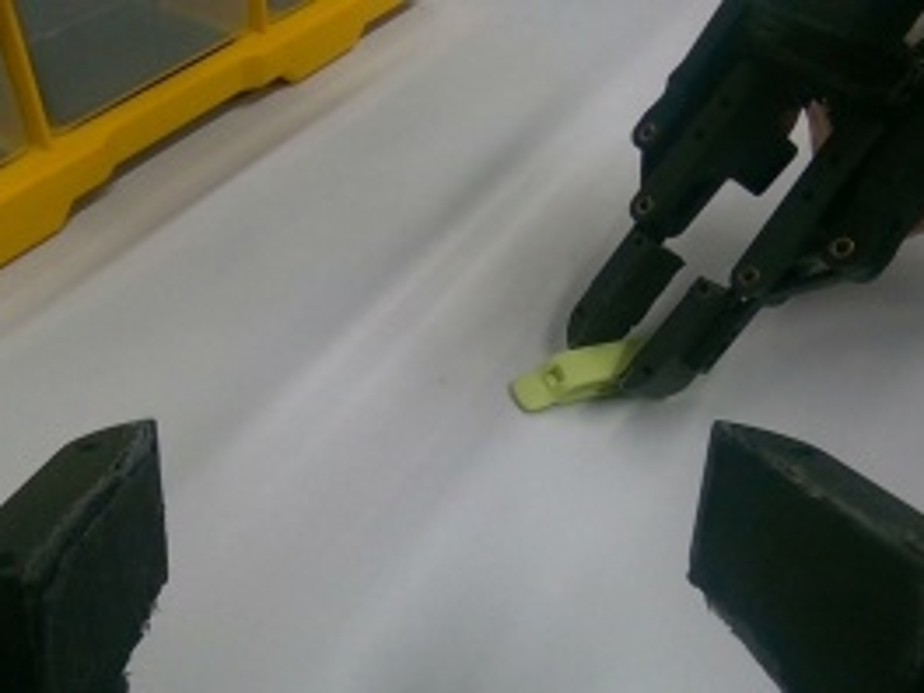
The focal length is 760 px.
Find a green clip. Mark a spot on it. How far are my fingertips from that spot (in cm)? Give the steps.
Where the fingertips would meet: pixel (429, 470), depth ≈ 11.4 cm
Green clip: pixel (579, 376), depth ≈ 23.6 cm
Ahead = object depth − fingertip depth = 23.6 − 11.4 = 12.2 cm
Right of the fingertips ≈ 5.7 cm
Down from the fingertips ≈ -2.1 cm
Total distance = √(ahead² + right² + down²) = √(12.2² + 5.7² + (-2.1)²) = 13.6 cm
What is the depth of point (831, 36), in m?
0.18
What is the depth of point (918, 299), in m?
0.28
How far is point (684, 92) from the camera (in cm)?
21.9
